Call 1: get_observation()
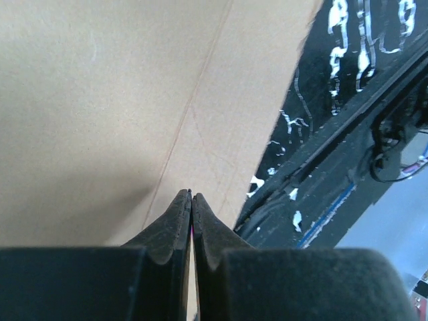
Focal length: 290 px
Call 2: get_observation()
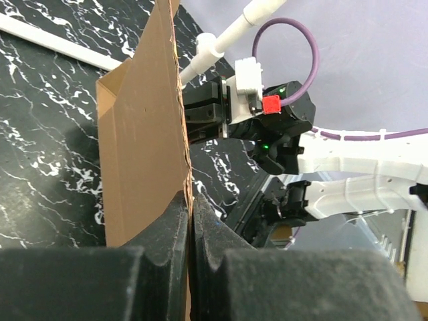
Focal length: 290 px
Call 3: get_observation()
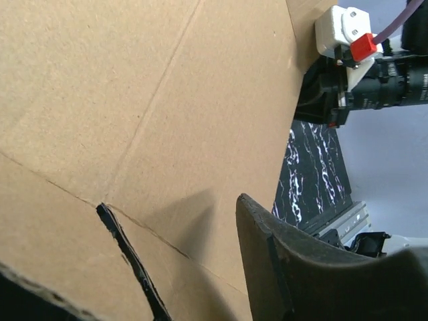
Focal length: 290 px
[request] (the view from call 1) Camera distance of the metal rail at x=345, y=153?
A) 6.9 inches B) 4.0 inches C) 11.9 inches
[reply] C)
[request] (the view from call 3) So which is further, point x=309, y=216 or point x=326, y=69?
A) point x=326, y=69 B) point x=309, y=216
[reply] B)
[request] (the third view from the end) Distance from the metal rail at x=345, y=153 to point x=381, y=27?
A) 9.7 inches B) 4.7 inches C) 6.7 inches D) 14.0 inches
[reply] B)
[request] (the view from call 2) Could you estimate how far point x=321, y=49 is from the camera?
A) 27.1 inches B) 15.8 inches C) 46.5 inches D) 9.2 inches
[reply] A)
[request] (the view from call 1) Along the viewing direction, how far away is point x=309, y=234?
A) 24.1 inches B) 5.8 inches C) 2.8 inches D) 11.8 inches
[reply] D)
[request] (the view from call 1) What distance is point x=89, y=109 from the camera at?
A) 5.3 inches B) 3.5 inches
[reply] A)
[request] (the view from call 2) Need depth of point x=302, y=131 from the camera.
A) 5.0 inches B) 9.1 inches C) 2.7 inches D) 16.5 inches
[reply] D)
